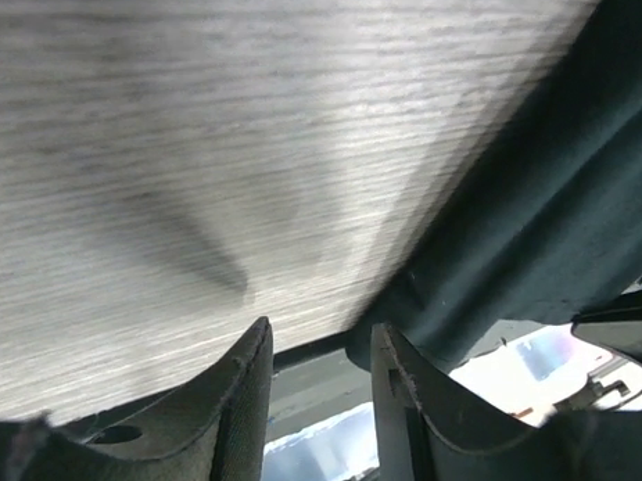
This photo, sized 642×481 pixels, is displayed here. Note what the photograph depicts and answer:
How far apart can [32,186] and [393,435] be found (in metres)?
0.07

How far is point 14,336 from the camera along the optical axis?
116mm

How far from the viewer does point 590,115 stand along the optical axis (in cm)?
12.6

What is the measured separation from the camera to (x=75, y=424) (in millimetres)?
171

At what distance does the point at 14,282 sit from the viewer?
102mm

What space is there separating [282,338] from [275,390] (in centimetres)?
5.2

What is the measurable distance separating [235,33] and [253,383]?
66mm

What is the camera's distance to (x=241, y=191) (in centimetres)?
11.0

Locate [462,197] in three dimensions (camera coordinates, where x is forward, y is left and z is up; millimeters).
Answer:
(159, -42, 13)

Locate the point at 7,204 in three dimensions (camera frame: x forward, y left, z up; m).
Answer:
(0.086, 0.049, 0.006)

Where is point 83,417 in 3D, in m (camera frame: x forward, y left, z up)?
(0.169, 0.074, -0.055)

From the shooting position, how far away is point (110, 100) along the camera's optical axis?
0.257 ft

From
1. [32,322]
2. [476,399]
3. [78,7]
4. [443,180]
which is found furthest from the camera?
[443,180]

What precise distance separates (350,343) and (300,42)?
15.0cm

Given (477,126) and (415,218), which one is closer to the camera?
(477,126)

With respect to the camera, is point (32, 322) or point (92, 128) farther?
point (32, 322)

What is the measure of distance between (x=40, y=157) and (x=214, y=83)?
0.03 metres

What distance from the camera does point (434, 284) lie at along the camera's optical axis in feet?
0.58

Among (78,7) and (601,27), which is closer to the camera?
(78,7)

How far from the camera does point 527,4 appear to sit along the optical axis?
0.332 feet

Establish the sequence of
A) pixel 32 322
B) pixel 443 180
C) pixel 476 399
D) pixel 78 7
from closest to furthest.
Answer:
pixel 78 7
pixel 476 399
pixel 32 322
pixel 443 180

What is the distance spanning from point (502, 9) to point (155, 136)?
0.215 ft

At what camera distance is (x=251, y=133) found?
97 mm
